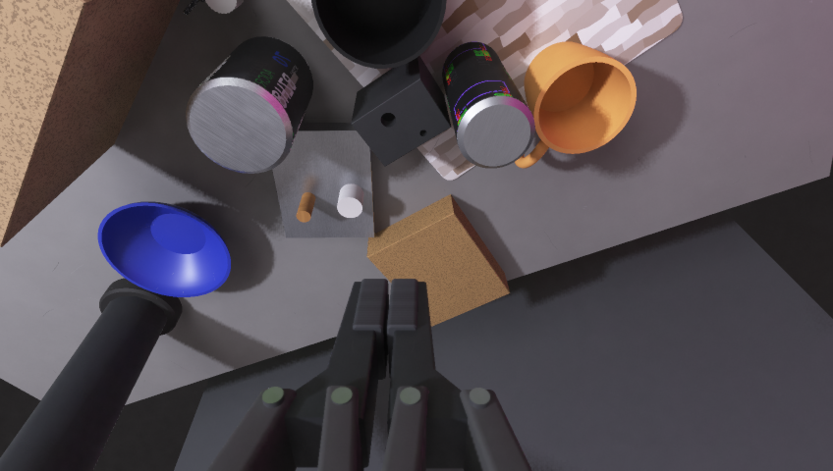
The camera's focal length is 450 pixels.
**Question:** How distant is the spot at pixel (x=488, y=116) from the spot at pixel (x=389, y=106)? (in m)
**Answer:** 0.093

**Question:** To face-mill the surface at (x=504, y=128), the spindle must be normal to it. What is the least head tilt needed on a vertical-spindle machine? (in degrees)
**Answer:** 0

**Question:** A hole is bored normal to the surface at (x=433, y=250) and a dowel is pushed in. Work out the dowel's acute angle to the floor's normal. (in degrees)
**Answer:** 0

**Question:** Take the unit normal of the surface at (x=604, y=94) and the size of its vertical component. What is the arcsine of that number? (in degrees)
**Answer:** 7

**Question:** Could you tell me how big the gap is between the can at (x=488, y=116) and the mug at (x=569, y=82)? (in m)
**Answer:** 0.016

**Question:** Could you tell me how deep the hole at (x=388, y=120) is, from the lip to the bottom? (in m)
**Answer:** 0.012

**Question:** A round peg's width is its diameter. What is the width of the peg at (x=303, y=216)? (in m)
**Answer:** 0.014

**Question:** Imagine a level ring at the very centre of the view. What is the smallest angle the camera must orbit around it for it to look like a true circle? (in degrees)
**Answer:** 38

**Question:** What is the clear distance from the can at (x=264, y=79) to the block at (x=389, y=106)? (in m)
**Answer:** 0.039

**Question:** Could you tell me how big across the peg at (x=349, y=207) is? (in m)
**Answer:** 0.025

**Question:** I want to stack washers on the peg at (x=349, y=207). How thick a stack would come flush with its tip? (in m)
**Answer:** 0.025

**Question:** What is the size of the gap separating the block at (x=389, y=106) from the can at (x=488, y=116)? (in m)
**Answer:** 0.005

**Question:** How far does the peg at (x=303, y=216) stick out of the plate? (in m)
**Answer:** 0.033

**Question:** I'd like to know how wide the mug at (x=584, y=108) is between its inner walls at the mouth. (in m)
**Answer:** 0.073

